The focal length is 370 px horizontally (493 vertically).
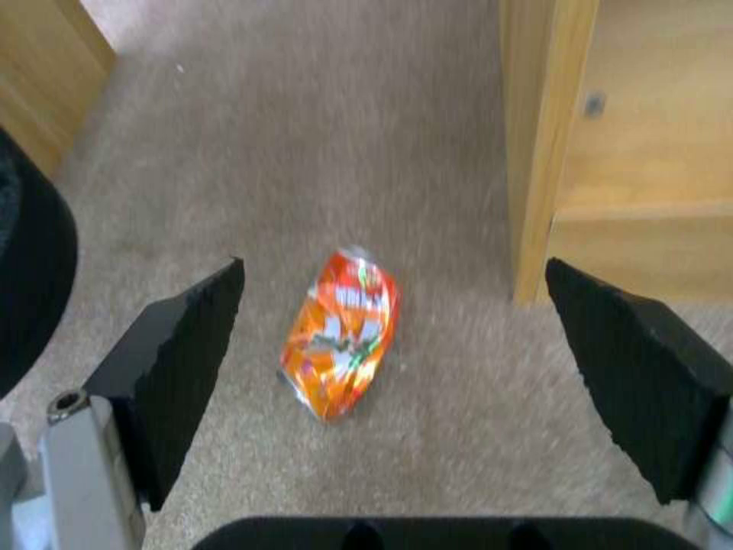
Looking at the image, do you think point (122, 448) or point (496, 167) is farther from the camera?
point (496, 167)

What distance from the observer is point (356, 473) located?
0.317 m

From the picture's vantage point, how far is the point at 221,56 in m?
0.616

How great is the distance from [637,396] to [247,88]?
1.929 feet

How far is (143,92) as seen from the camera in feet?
2.069

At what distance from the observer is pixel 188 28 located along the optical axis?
0.674 metres

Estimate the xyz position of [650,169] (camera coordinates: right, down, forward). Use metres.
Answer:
(0.201, -0.055, 0.261)

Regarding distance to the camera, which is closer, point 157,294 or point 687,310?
point 687,310

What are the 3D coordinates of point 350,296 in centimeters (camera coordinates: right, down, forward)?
(-1.4, 1.4, 32.3)

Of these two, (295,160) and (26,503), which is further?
(295,160)

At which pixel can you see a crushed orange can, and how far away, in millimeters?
[340, 334], 310 millimeters

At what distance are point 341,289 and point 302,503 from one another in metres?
0.141

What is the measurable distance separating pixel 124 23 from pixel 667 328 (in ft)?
3.074

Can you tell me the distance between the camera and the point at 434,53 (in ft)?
1.627

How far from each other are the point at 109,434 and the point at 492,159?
0.399 m

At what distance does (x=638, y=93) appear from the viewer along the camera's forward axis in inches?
11.30

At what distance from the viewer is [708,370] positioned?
0.242 feet

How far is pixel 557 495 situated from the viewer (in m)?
0.281
